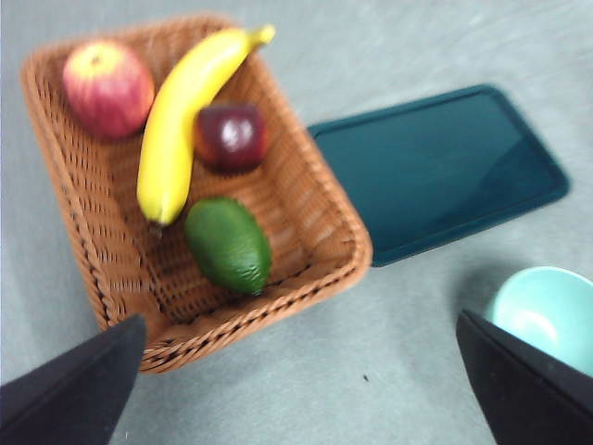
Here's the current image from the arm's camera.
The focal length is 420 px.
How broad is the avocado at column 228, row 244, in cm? Something like 5 centimetres.
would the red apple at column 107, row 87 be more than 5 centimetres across yes
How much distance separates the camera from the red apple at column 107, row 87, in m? The depth is 0.33 metres.
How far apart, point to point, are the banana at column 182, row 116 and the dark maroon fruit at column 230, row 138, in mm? They're about 51 millimetres apart.
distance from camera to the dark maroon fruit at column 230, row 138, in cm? Looks like 34 centimetres.
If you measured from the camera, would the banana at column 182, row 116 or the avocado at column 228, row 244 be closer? The avocado is the nearer one.
